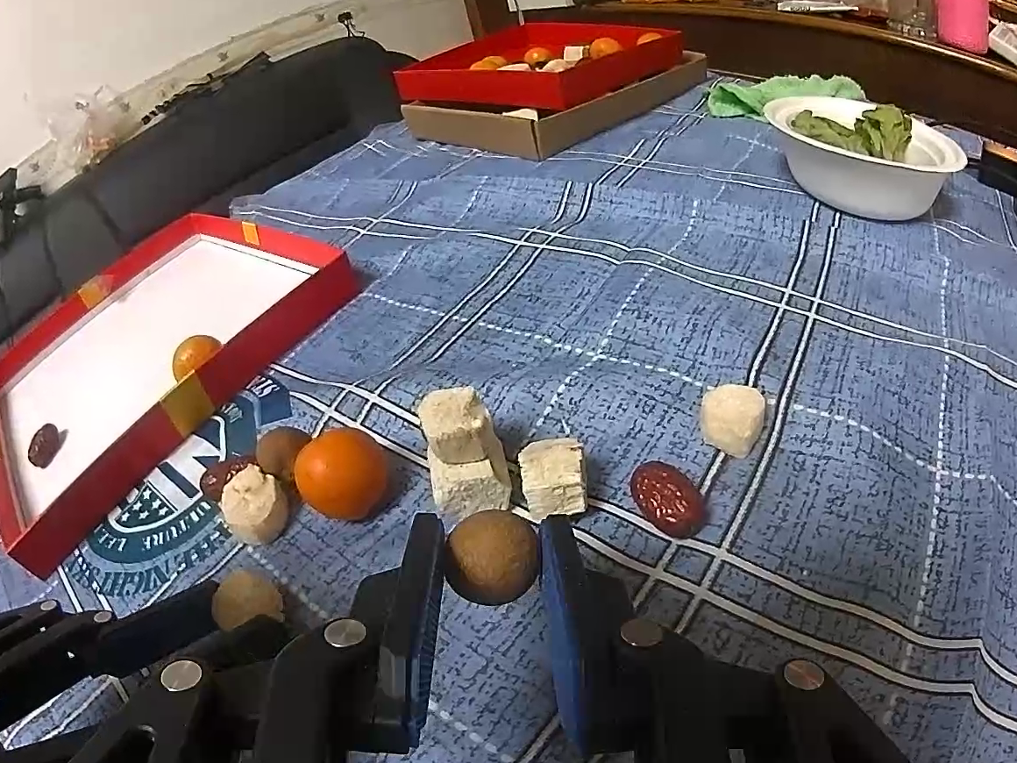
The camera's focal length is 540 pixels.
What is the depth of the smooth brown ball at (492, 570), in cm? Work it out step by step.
Physical span ≈ 2.1 cm
Edge pixels: (492, 510), (492, 606)
Apparent span = 606 - 510 = 96 px
Depth = focal length · physical span / apparent span = 540 · 2.1 / 96 = 11.8 cm
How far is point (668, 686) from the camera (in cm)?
6.4
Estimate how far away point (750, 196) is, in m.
0.308
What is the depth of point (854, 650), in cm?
11.8
